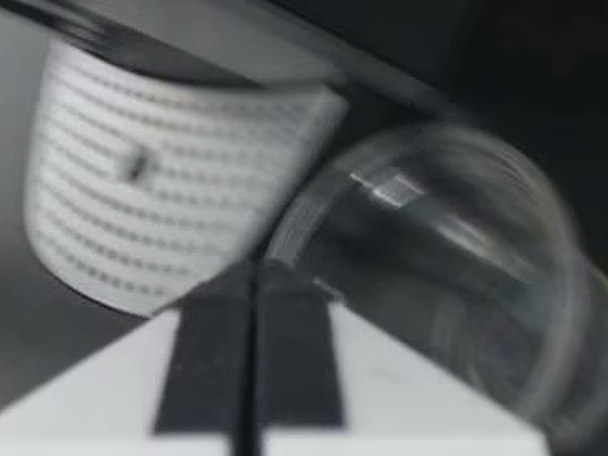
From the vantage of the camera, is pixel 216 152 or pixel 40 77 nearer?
pixel 216 152

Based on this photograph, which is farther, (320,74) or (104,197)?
(104,197)

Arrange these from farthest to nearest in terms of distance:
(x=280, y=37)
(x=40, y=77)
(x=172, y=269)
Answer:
(x=40, y=77), (x=172, y=269), (x=280, y=37)

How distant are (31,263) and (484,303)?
270 millimetres

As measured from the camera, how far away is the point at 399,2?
1.015 ft

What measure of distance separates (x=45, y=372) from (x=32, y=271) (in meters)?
0.056

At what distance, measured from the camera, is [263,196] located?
358mm

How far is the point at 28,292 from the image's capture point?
1.584 ft

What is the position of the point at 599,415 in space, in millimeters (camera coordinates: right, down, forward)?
(78, 50, 273)

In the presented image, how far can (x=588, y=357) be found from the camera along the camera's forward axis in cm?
27.5

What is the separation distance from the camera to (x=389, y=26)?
1.017 ft

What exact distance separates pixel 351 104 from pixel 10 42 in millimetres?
292

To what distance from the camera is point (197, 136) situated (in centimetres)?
39.3

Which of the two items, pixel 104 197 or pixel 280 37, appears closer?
pixel 280 37

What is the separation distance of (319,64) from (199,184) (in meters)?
0.079

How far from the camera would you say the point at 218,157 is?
380 mm

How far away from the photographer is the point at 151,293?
1.253 ft

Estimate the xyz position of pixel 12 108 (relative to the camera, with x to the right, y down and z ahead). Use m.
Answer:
(-0.157, -0.065, 0.547)

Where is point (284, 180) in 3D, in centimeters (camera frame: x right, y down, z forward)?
(-0.7, -1.6, 35.3)

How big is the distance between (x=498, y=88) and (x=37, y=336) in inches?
9.84

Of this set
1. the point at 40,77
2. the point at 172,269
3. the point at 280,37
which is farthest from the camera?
the point at 40,77

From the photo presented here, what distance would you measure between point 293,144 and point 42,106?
8.59 inches

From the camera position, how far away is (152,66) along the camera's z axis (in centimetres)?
39.4
